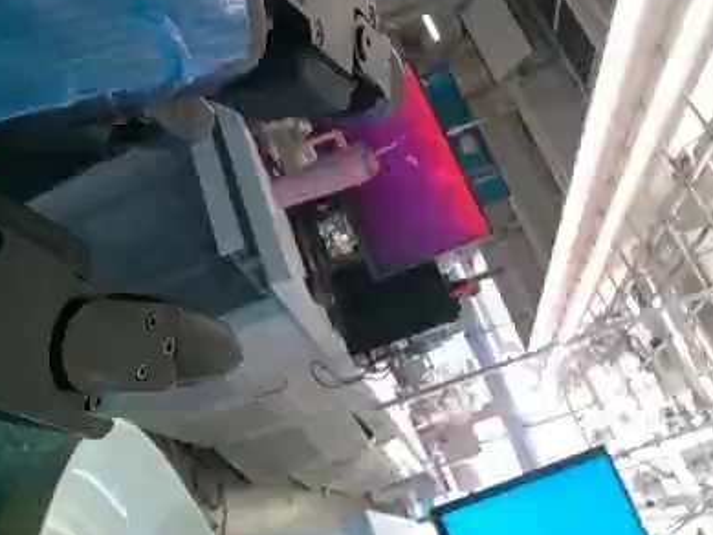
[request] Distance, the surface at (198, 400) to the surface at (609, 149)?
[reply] 3.26 metres
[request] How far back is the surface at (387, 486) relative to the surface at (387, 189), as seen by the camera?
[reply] 2.87 metres
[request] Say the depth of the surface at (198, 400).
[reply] 2.21 metres
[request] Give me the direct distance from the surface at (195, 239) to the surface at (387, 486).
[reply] 3.42 metres
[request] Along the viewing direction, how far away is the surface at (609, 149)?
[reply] 4.51 metres
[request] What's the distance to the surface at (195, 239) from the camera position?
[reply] 1.87 metres
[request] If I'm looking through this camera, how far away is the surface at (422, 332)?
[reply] 2.17 metres
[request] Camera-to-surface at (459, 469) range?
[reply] 5.21 metres
